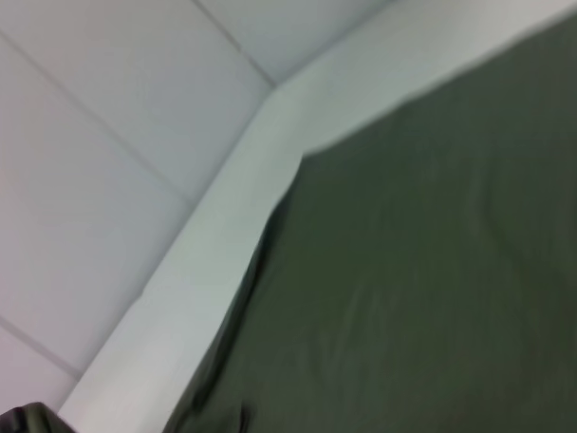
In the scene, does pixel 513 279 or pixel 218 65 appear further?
pixel 218 65

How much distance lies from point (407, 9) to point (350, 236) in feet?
1.918

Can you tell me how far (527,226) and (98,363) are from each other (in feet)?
2.485

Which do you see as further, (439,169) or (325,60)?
(325,60)

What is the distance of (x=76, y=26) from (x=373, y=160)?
731 millimetres

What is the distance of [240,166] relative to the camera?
1.135 meters

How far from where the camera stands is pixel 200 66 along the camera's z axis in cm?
127.9

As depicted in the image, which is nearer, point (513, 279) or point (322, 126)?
point (513, 279)

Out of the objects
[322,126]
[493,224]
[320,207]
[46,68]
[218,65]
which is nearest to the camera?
[493,224]

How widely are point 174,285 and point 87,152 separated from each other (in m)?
0.331

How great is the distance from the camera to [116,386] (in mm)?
798

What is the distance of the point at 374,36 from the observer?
3.426ft

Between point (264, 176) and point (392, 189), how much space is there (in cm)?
40.9

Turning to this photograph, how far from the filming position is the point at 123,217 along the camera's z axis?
3.583 feet

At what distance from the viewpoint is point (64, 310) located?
0.981 meters

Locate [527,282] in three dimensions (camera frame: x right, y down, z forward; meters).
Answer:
(0.149, 0.041, 0.361)

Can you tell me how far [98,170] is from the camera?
1080 mm

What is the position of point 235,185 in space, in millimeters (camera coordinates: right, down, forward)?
(-98, -57, 1065)

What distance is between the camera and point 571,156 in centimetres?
41.0

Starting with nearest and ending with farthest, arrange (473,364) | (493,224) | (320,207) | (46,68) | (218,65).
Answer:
(473,364)
(493,224)
(320,207)
(46,68)
(218,65)

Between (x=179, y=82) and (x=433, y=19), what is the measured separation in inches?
23.03

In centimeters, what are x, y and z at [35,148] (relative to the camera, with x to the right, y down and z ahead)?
(-44.0, -11.8, 101.3)

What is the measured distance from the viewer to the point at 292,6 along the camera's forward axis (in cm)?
119.8
